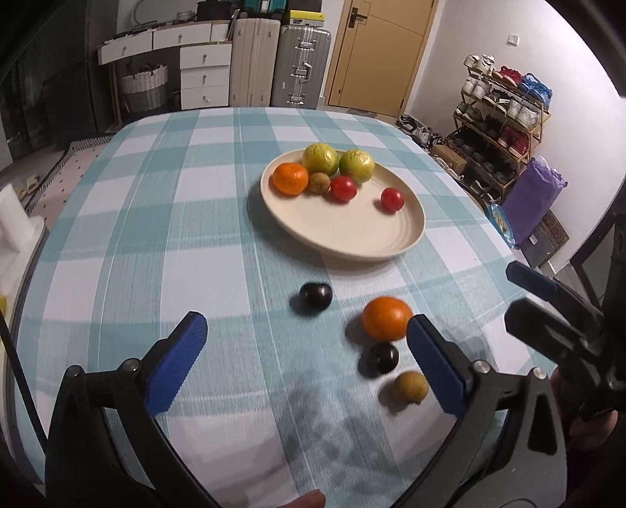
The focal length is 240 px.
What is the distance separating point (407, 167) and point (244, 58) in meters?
1.437

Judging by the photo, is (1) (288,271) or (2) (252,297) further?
(1) (288,271)

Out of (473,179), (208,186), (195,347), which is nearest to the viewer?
(195,347)

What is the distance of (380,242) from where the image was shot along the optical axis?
255 mm

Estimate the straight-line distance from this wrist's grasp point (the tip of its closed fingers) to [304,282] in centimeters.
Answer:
7.9

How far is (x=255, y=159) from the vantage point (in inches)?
13.05

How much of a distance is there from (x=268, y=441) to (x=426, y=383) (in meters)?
0.117

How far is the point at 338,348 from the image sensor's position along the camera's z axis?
174 mm

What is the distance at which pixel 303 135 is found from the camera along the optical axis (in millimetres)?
416

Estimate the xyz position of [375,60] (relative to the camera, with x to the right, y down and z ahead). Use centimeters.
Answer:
(65.3, -176.5, 173.7)

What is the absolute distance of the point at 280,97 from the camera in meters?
1.461

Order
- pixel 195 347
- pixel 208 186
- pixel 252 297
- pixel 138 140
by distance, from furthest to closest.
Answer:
pixel 138 140 > pixel 208 186 > pixel 252 297 > pixel 195 347

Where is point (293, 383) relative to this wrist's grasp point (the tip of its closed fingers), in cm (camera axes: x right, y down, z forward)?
(-1.0, 6.4, 2.0)

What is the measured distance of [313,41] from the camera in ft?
3.813

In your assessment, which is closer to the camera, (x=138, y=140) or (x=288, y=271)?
(x=288, y=271)

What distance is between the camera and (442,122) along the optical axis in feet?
6.006

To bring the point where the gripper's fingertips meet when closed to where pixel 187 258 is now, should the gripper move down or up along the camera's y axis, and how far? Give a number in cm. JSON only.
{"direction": "up", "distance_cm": 2.2}

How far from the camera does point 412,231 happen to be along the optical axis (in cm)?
26.2

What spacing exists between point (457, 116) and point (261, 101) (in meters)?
1.432

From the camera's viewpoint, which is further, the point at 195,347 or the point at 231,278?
the point at 231,278

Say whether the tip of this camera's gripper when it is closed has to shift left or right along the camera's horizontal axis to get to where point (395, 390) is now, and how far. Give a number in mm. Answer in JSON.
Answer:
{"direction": "right", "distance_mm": 64}

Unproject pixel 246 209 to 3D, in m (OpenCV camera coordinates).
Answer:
(-0.067, -0.039, 0.258)

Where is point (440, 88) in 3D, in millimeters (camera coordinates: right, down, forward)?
(1311, -1534, 1723)

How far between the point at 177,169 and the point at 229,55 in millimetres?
1437

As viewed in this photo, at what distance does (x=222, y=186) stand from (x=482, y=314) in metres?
0.347

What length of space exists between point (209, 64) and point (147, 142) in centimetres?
131.9

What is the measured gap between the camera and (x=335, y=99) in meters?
2.026
